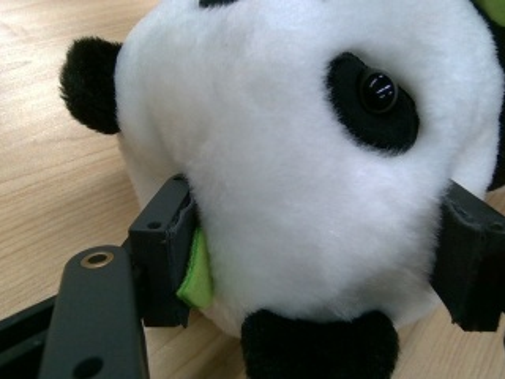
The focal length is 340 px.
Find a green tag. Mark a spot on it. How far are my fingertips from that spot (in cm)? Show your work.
Where the fingertips would meet: pixel (302, 195), depth ≈ 11.2 cm
Green tag: pixel (196, 289), depth ≈ 7.8 cm
Forward = object depth - fingertip depth = 7.8 - 11.2 = -3.4 cm
Right of the fingertips ≈ -2.7 cm
Down from the fingertips ≈ 2.1 cm
Straight-line distance = √(forward² + right² + down²) = √((-3.4)² + (-2.7)² + 2.1²) = 4.8 cm
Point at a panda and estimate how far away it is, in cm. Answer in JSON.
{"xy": [325, 106], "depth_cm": 8.0}
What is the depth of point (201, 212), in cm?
8.5
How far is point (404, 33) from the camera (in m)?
0.081
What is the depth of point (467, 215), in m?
0.069
